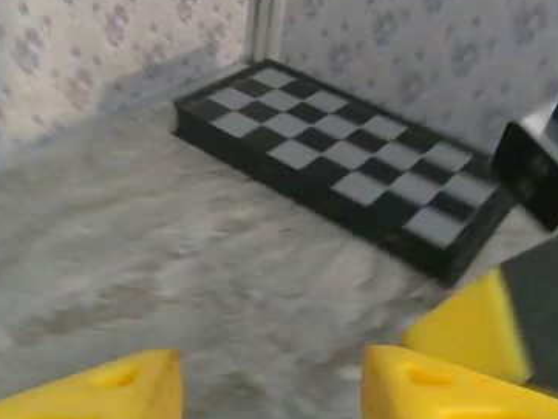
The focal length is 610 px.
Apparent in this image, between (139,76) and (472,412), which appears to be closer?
(472,412)

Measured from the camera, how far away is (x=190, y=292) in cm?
51.8

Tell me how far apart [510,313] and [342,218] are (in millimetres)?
416

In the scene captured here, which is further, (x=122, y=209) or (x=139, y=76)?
(x=139, y=76)

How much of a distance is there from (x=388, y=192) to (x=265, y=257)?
13.7 centimetres

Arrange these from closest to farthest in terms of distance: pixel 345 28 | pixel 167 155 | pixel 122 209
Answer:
pixel 122 209
pixel 167 155
pixel 345 28

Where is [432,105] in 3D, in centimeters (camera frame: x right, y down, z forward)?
(20.1, -13.7, 79.4)

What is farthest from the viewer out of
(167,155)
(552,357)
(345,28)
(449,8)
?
(345,28)

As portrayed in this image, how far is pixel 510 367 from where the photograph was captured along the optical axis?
17.7 centimetres

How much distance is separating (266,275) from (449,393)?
0.47 m

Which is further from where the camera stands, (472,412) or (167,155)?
(167,155)

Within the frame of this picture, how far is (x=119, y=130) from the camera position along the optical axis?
2.289 feet

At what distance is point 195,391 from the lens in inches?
17.57

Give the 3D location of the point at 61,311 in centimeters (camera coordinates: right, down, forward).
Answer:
(-17.4, 8.1, 48.6)

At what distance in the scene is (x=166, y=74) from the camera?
2.626ft

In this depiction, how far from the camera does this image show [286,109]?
2.285 feet

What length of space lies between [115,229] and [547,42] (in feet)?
1.67

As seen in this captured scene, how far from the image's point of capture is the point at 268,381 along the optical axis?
46.1cm

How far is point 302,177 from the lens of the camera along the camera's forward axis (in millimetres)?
605

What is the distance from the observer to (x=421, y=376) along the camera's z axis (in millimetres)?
82

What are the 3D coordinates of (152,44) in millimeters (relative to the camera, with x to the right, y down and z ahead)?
(-162, -211, 754)

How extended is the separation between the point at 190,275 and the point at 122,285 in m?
0.06

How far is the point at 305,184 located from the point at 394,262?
114 mm
